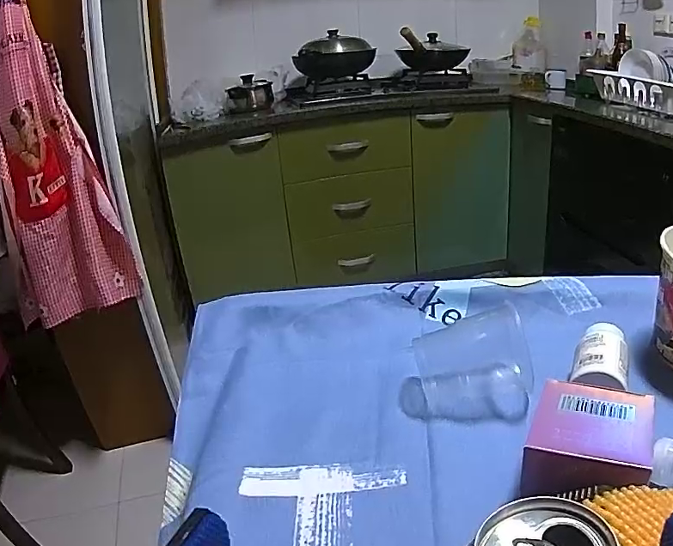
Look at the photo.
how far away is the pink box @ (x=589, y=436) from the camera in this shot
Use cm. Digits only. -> 27.9
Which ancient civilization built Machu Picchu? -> Machu Picchu was built by the Inca.
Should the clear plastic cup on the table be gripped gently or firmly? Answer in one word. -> Gently
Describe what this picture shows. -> A kitchen with green cabinets and pans on a stove, seen across a table with a blue cloth that holds a clear plastic cup, a white bottle, a pink box and an open can.
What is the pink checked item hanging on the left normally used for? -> Protecting clothes while cooking
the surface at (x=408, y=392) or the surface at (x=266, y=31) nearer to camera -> surface at (x=408, y=392)
